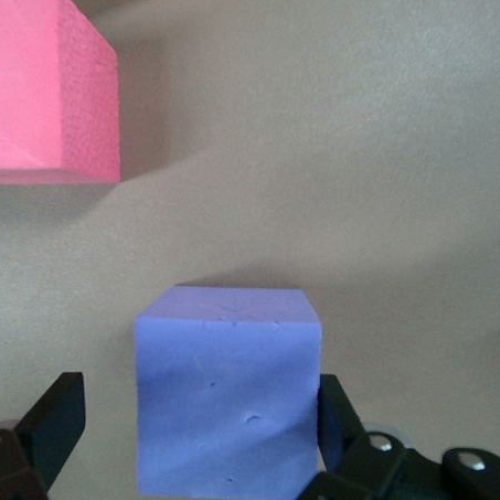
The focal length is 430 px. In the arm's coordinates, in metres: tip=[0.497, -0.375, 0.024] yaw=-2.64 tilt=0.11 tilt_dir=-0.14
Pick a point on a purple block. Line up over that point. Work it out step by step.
Purple block: at (227, 394)
Spot straight below the gripper: (198, 401)
Error right in the image ≈ 0.014 m
Error up in the image ≈ 0.014 m
Image right, in the arm's axes = (cos(yaw), sin(yaw)) = (cos(-2.64), sin(-2.64)) = (-0.877, -0.481)
Image up, in the arm's axes = (-sin(yaw), cos(yaw)) = (0.481, -0.877)
Move = error right × image right + error up × image up = 0.014 × (-0.877, -0.481) + 0.014 × (0.481, -0.877) = (-0.006, -0.019) m
Goal = tip + move = (0.497, -0.375) + (-0.006, -0.019) = (0.491, -0.394) m
Length of the move = √((-0.006)² + (-0.019)²) = 0.01992 m
Lined up to begin with (within 0.02 m)? 0.01992 < 0.02, so yes
